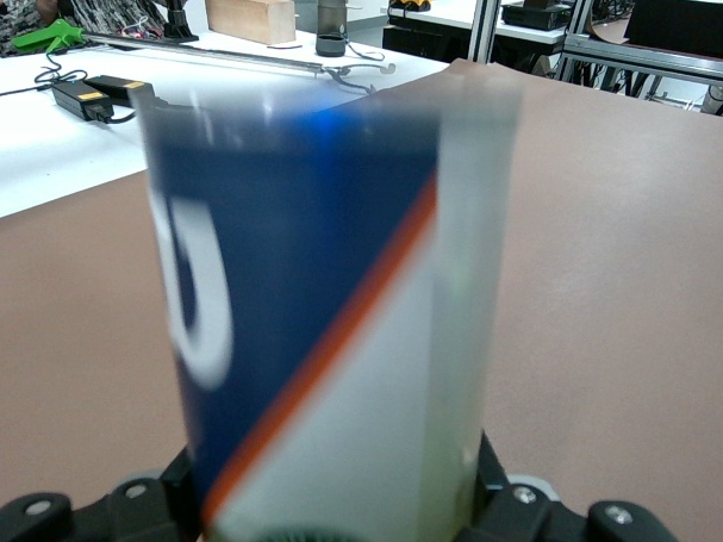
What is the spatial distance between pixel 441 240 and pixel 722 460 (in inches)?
12.16

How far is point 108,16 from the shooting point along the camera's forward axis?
46.52 inches

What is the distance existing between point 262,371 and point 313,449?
0.018 meters

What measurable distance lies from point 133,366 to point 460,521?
0.274 metres

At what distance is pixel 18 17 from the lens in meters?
1.085

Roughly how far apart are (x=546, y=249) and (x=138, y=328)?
0.371 meters

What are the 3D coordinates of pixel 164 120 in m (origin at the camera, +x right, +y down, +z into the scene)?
(-0.032, -0.024, 0.075)

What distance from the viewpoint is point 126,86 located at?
75.2 centimetres

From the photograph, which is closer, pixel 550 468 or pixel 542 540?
pixel 542 540

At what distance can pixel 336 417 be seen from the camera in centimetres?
8.6

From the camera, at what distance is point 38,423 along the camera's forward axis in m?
0.279

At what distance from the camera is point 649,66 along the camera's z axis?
1.374 meters

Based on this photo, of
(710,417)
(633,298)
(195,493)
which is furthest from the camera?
(633,298)

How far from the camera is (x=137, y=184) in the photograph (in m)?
0.530

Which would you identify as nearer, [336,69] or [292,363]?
[292,363]

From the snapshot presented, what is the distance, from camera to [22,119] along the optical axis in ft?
2.283

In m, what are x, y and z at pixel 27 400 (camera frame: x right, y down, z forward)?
(-0.210, 0.082, 0.292)

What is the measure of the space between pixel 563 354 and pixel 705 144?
23.32 inches

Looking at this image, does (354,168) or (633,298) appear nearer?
(354,168)

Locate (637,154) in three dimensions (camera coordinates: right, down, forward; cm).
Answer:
(40.3, -17.1, 66.3)

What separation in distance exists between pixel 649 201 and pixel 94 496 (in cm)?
60.7

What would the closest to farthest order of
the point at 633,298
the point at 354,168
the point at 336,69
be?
the point at 354,168, the point at 633,298, the point at 336,69

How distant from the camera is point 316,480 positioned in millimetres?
90
